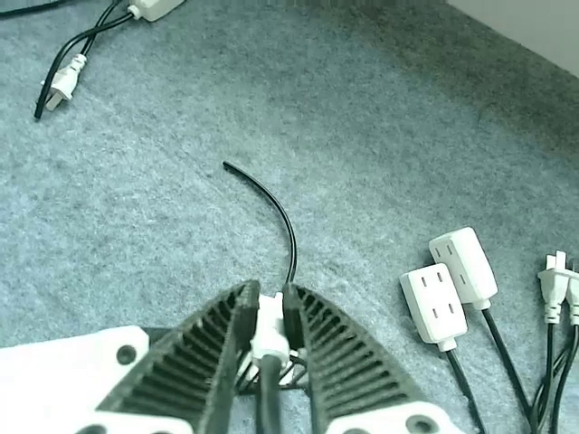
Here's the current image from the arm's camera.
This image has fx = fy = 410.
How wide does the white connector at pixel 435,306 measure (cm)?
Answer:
Around 3 cm across.
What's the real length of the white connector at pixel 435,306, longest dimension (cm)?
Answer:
6 cm.
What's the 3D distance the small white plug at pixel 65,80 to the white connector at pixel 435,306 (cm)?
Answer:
Estimated: 32 cm.
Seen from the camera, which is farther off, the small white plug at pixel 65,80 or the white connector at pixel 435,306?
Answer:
The small white plug, I'd say.
